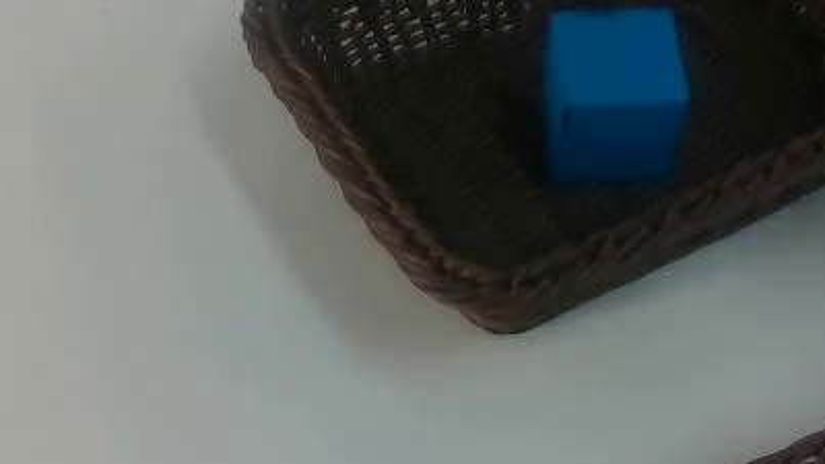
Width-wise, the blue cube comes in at 0.056 m.
